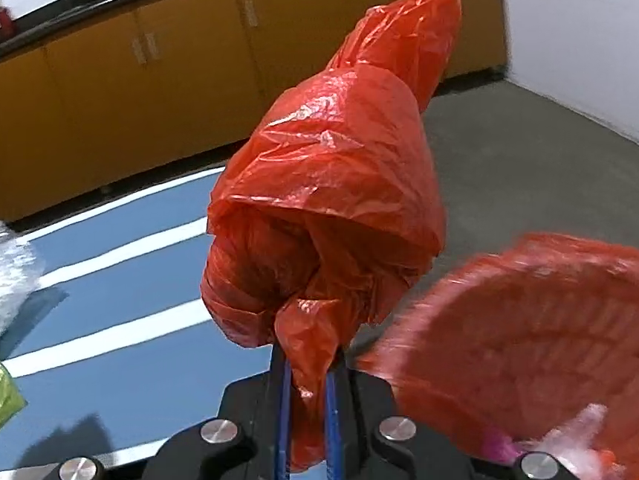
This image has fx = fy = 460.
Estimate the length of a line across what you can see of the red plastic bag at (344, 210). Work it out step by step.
True size: about 5.3 cm
Opposite edges: (240, 151), (432, 261)
Apparent size = sqrt((432 - 240)^2 + (261 - 151)^2) = 221 px
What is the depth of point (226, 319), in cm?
11.9
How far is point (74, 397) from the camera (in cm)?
30.4
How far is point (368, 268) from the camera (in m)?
0.105
